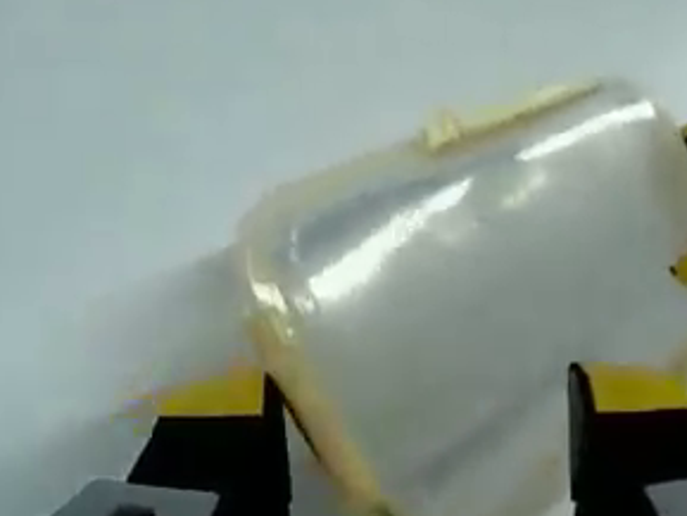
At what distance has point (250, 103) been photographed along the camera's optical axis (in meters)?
0.198

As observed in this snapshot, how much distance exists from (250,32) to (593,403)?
19.5cm

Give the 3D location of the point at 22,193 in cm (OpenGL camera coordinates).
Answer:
(-12.2, 1.5, -16.1)

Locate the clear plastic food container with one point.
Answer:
(467, 300)

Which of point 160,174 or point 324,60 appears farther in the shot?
point 324,60

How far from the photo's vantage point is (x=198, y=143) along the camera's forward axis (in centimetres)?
18.8

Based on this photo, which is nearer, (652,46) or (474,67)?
(474,67)

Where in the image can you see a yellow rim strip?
(329, 429)

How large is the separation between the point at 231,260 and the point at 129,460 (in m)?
0.085

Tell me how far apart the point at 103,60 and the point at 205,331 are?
0.375ft

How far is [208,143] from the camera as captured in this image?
190mm

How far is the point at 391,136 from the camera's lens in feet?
0.711

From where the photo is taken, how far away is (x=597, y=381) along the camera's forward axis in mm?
96

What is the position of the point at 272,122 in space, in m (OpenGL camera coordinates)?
(-0.030, 0.054, -0.200)

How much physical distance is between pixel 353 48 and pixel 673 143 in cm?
15.0

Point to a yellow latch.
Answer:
(493,122)

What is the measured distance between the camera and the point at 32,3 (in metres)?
0.172

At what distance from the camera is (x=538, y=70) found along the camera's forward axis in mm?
258

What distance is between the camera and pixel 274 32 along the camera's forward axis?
0.684 feet
